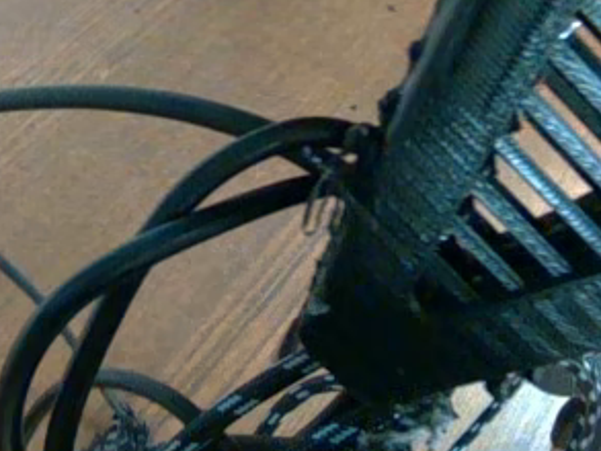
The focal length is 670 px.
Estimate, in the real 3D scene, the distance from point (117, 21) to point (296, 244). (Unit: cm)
The distance of point (117, 21) from point (296, 244) is about 17.9 centimeters.
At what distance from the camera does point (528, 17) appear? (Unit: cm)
The distance from the camera to point (528, 17) is 6.2 centimeters.
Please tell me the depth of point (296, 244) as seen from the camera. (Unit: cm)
The depth of point (296, 244) is 32.9 centimeters.
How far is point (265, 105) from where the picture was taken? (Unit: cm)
Point (265, 105) lies at roughly 37.0 centimeters from the camera.
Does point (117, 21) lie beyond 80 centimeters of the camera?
no
